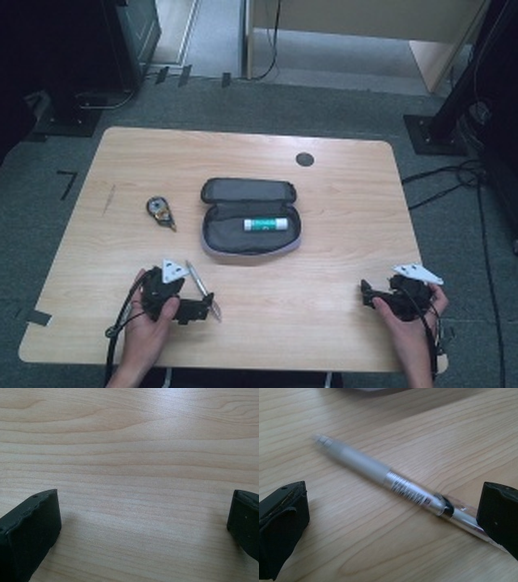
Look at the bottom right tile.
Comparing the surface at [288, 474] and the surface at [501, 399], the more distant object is the surface at [501, 399].
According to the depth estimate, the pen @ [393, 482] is 0.11 metres from the camera.
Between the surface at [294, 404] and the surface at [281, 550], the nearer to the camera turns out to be the surface at [281, 550].
